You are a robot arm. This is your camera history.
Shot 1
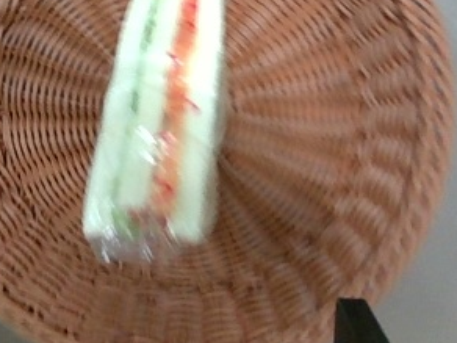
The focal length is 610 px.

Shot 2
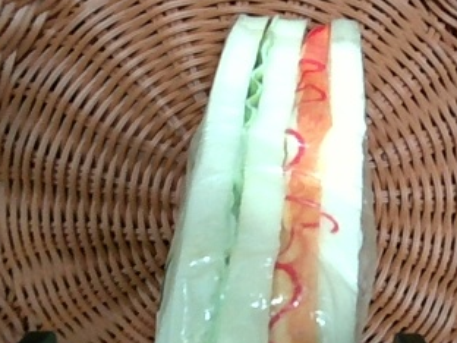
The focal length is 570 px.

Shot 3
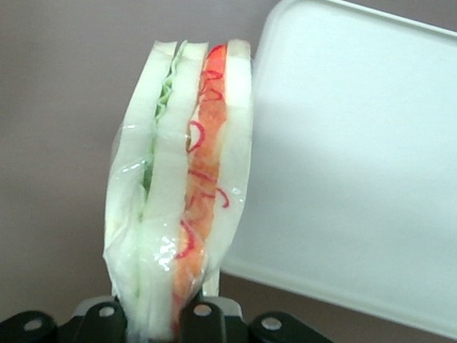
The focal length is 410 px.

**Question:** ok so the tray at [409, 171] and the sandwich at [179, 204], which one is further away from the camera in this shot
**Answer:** the tray

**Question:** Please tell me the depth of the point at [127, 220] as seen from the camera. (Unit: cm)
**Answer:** 13.1 centimetres

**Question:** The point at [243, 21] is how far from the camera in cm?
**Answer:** 35.3 centimetres

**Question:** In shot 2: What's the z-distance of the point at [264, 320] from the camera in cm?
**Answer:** 14.0 centimetres

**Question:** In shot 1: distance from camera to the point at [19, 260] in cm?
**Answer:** 35.6 centimetres

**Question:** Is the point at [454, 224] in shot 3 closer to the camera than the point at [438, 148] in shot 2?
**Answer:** nope

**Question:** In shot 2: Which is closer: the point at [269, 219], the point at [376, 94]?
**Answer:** the point at [269, 219]

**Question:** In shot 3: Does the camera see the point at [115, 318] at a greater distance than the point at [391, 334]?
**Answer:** nope

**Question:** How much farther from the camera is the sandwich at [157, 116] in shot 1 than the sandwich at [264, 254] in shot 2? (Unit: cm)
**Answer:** 12.0 centimetres

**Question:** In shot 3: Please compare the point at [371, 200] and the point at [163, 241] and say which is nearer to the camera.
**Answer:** the point at [163, 241]

